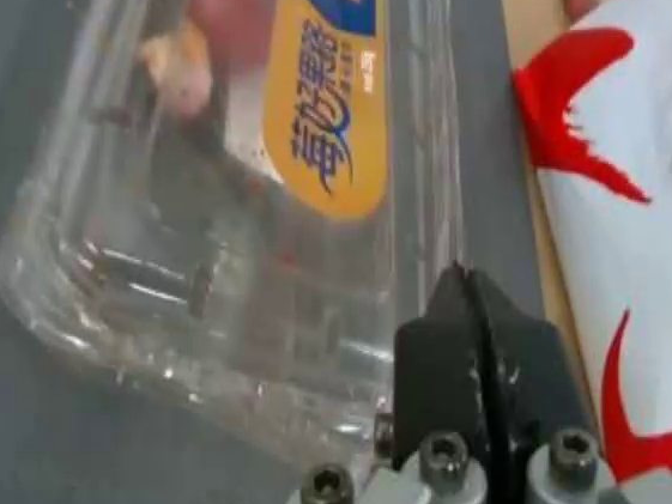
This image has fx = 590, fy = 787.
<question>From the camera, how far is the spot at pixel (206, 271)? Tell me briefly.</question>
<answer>179 millimeters, roughly.</answer>
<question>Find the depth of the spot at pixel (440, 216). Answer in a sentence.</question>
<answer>Its depth is about 272 millimeters.</answer>
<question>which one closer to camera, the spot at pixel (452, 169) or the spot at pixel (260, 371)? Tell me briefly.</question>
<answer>Should be the spot at pixel (260, 371).</answer>
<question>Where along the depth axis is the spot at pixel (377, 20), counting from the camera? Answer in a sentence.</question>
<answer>I'd estimate 284 millimeters.</answer>
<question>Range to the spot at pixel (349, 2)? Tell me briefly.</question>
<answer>Roughly 271 millimeters.</answer>
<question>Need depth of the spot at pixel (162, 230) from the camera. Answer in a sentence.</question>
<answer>The spot at pixel (162, 230) sits about 173 millimeters away.</answer>
